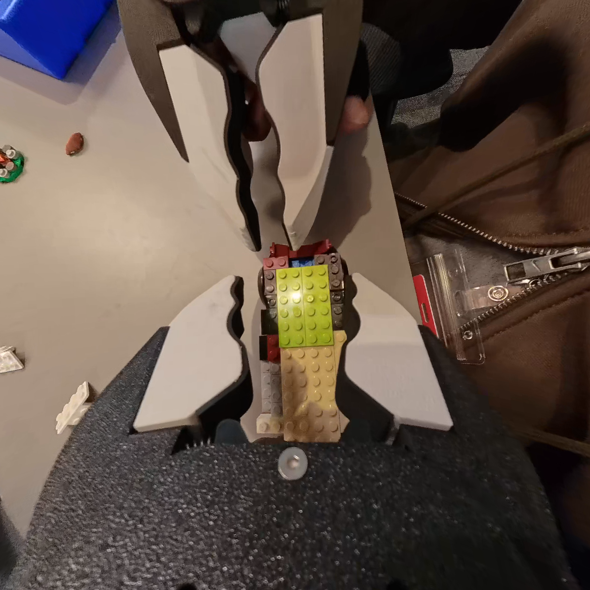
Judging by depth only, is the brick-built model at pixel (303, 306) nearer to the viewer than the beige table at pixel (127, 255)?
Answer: Yes.
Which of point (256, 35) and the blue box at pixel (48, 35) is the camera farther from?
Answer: It would be the blue box at pixel (48, 35).
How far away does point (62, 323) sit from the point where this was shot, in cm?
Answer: Roughly 19.2 cm from the viewpoint.
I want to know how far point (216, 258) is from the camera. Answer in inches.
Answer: I'd say 7.3 in.
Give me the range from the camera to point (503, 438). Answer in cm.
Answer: 5.8 cm from the camera.
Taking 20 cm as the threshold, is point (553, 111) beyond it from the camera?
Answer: No.
